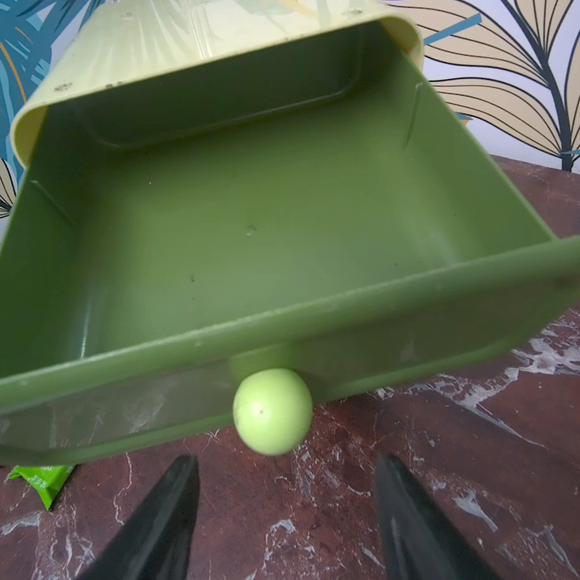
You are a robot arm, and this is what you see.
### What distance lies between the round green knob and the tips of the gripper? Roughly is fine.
25 mm

